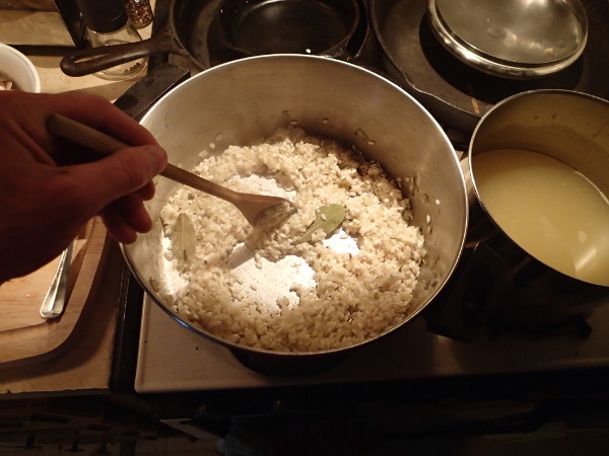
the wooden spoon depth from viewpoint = 19.9 inches
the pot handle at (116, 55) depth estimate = 23.1 inches
